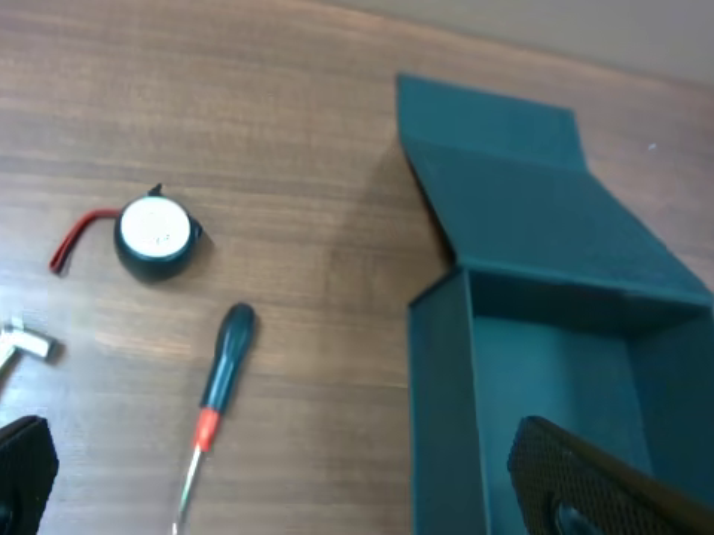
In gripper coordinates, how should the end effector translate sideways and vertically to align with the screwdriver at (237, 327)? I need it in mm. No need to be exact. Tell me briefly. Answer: It's 33 mm left and 106 mm down.
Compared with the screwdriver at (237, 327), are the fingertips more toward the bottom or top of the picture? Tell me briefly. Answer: The fingertips are closer to the bottom edge than the screwdriver at (237, 327).
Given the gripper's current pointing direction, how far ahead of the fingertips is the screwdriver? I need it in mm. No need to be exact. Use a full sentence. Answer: Along the tool axis, the screwdriver sits beyond the tool tip by 203 mm.
